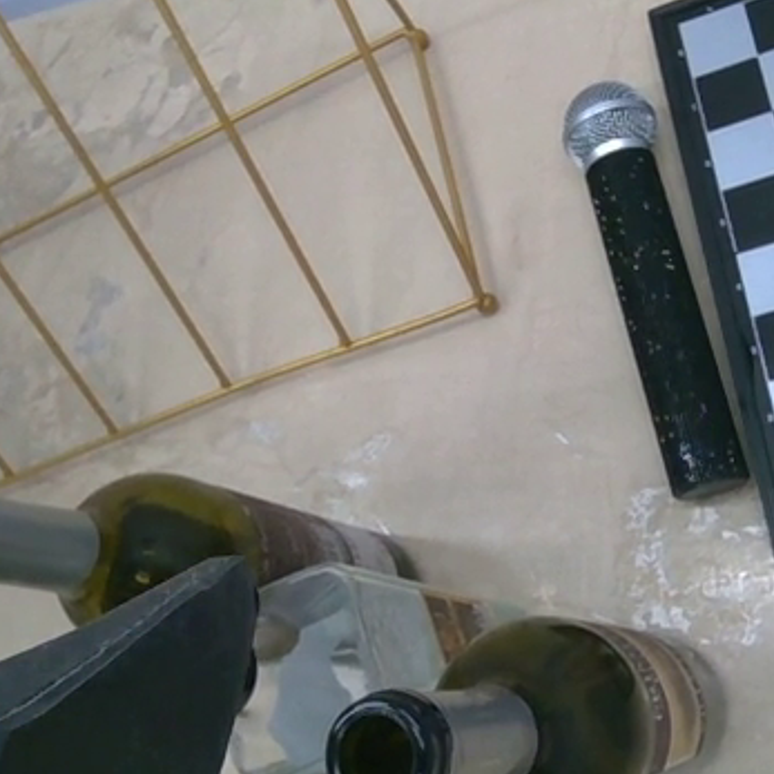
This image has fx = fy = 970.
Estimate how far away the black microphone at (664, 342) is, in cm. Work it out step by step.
True span ≈ 22.5 cm
Opposite edges: (598, 86), (705, 496)
Span in pixels = √((705 − 598)² + (496 − 86)²) = 424 px
Distance = focal length × true span / span in pixels = 970 × 22.5 / 424 = 51.5 cm
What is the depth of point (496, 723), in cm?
24.9
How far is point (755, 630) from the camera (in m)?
0.475
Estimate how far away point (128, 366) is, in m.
0.640
